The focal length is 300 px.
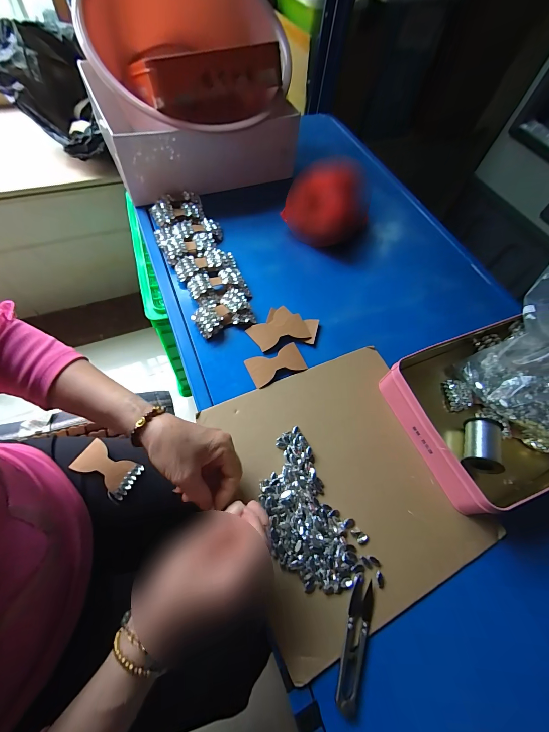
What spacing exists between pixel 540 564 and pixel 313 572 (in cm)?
49.0

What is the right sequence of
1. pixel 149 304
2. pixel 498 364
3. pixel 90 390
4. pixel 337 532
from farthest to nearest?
pixel 149 304
pixel 498 364
pixel 337 532
pixel 90 390

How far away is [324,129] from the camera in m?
0.828

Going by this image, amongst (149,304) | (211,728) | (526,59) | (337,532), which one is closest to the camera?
(337,532)

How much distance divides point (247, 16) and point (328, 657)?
1037 mm

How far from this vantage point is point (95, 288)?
1.289 meters

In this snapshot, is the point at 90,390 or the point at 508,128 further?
the point at 508,128

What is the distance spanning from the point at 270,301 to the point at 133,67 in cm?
45.0

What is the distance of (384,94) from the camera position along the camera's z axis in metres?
1.094

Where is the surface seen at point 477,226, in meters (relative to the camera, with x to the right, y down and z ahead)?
(0.720, -0.494, 1.063)

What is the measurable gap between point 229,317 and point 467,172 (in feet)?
5.071

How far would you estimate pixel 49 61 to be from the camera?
93.5 centimetres

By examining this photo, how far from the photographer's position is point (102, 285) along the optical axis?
50.81 inches

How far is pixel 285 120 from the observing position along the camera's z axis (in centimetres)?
57.9

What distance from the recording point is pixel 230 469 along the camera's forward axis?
0.307 meters

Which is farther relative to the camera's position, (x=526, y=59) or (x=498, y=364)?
(x=526, y=59)

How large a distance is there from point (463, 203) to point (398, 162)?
0.412 meters

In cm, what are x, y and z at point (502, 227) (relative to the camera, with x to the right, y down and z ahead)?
(76.3, -46.2, 100.5)

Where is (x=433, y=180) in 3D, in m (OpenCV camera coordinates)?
(0.749, -0.872, 1.412)

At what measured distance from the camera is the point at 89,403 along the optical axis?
28.8 cm

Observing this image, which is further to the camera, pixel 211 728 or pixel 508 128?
pixel 508 128

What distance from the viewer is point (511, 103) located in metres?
1.169

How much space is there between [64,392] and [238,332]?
24.0 centimetres
